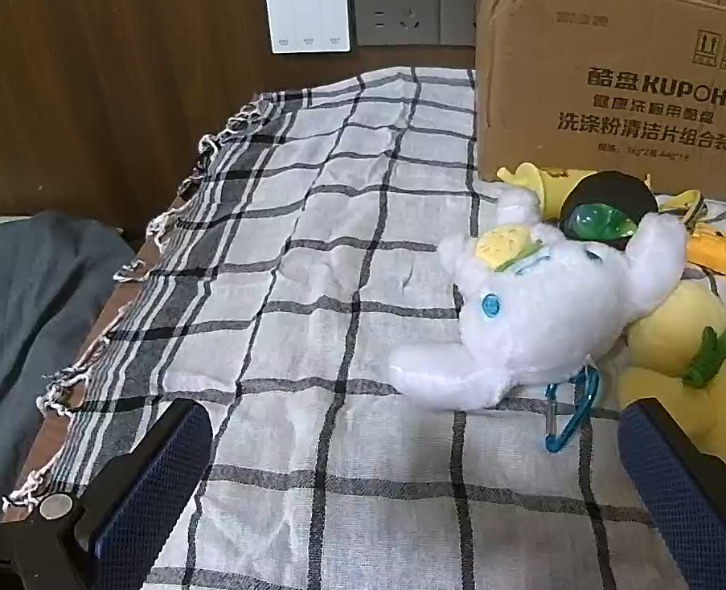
How far back from the lens is the surface at 181,359, in cm? Leave out the unit.
Answer: 27.9
i need the depth for the surface at 120,305
(in cm) Leave out the unit.
Answer: 31.8
Find the depth of the surface at 279,80. (in cm) Leave out the unit.
Answer: 51.6
For the log: distance between the surface at 120,305 and the surface at 279,80, in cm? Leave out the unit.
Answer: 32.5
camera to the surface at 101,393 longer than camera to the surface at 111,2? Yes or no?
Answer: No.
Which is farther out, the surface at 301,543 or the surface at 206,208?
Answer: surface at 206,208
So how far is the surface at 101,393 from the surface at 206,208, in cm? Leave out the unit.
Answer: 17.5
dist the surface at 301,543 to the surface at 111,2, in cm? Leave out the unit.
Answer: 60.3
